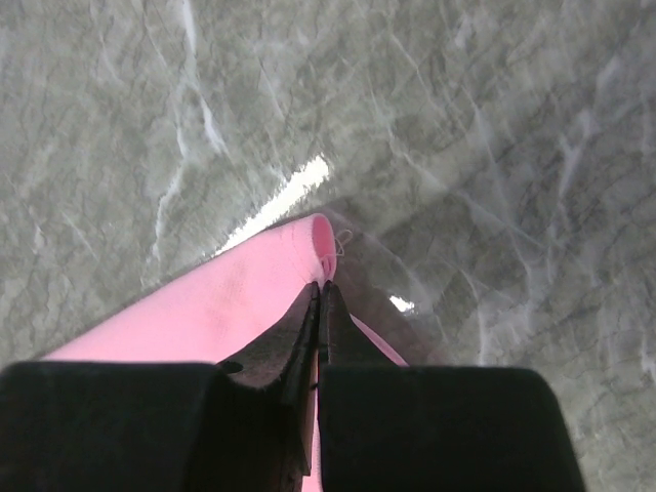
Estimate depth: the point at <633, 76>. No need to be exact. Don't use digits. Answer: Five inches.
Is the point at <585, 116> at a shallower depth than the point at <402, 280>? Answer yes or no. Answer: Yes.
Say the depth of the point at <333, 89>. No need to be exact. Don't use digits. Answer: Six inches.
How far off is the point at <585, 116> from the point at <333, 89>? No need to be exact. Don't use digits. Answer: Three inches.
Give me the depth of the point at <521, 117>. No need to be exact. Don't use digits. Answer: Five inches.
What's the range from the camera to the point at <403, 23>? No need to be exact. Don't use digits. Answer: Five inches.
